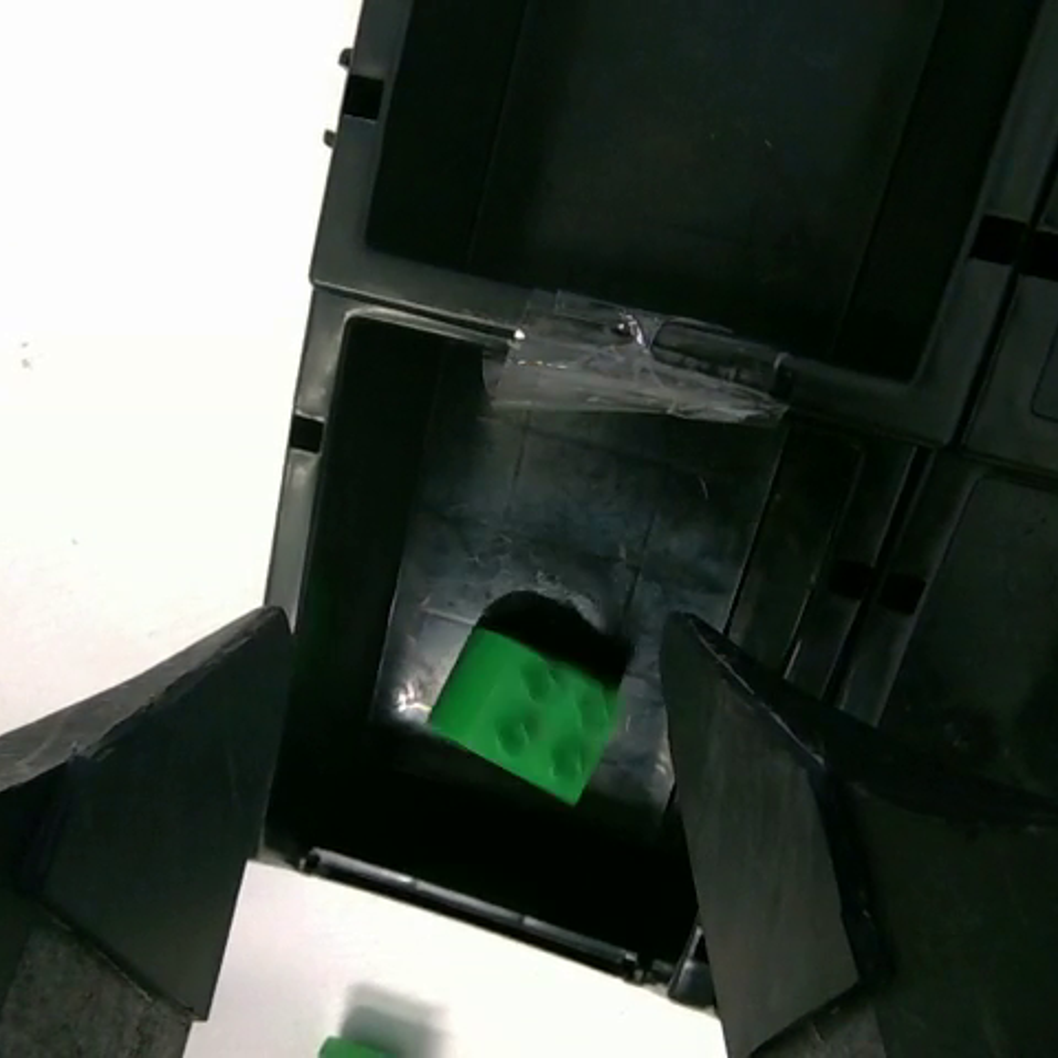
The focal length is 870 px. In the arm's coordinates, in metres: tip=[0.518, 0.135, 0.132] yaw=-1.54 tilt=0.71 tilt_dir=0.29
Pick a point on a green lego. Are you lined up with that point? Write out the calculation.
Green lego: pixel (530, 706)
Spot straight below the gripper: (567, 524)
Offset right in the image ≈ -0.008 m
Offset up in the image ≈ -0.049 m
Image right, in the arm's axes = (cos(yaw), sin(yaw)) = (cos(-1.54), sin(-1.54)) = (0.031, -1.000)
Image up, in the arm's axes = (-sin(yaw), cos(yaw)) = (1.000, 0.031)
Move = offset right × image right + offset up × image up = -0.008 × (0.031, -1.000) + (-0.049) × (1.000, 0.031) = (-0.049, 0.006) m
New position = tip + move = (0.518, 0.135) + (-0.049, 0.006) = (0.469, 0.141) m
Length of the move = √((-0.049)² + 0.006²) = 0.049 m
Lined up (within 0.02 m)? 0.049 ≥ 0.02, so no
